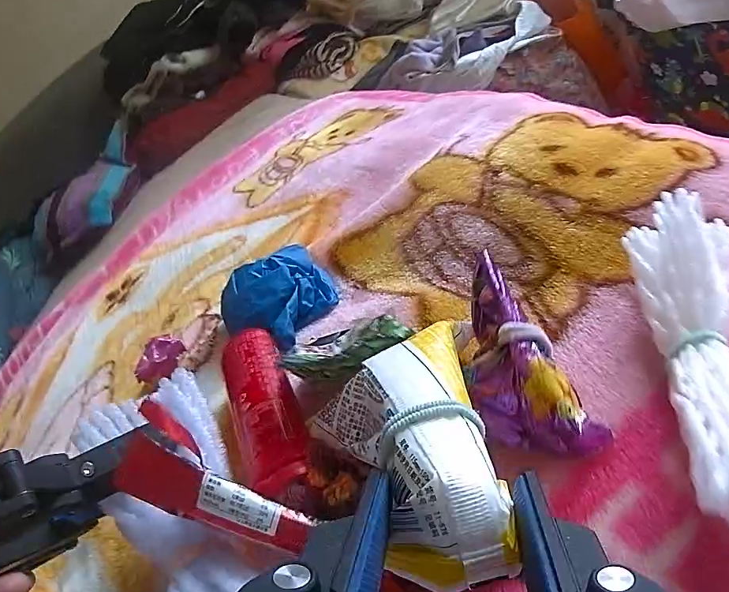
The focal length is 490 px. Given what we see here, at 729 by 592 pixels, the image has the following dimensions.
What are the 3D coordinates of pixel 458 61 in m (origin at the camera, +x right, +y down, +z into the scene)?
(0.211, -0.601, 1.114)

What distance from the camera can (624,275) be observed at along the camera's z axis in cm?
19.6

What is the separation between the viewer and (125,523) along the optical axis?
157 millimetres

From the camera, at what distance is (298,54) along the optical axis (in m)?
1.49

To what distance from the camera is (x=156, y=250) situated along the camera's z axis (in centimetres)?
59.1

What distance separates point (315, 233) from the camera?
36.2cm

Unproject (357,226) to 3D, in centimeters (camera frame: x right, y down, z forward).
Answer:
(-0.5, -4.5, 31.7)

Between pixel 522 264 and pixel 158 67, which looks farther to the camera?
pixel 158 67

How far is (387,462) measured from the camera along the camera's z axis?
0.11 m

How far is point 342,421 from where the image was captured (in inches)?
5.72

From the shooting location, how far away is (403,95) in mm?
607

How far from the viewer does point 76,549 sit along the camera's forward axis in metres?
0.23

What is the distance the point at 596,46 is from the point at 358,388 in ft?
4.97

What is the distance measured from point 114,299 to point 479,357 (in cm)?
51.8

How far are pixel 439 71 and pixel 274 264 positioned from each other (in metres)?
1.06

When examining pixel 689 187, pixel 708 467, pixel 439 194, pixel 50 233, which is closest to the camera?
pixel 708 467

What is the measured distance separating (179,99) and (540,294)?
1.51 m

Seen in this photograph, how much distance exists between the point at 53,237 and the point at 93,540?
3.582ft

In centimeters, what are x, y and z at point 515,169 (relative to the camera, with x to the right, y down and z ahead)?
(8.8, -7.9, 27.7)

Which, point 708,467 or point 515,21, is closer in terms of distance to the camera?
point 708,467

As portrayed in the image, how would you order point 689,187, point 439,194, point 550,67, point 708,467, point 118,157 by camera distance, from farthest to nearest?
point 118,157
point 550,67
point 439,194
point 689,187
point 708,467

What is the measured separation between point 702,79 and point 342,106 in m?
0.75

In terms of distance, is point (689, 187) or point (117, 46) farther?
point (117, 46)
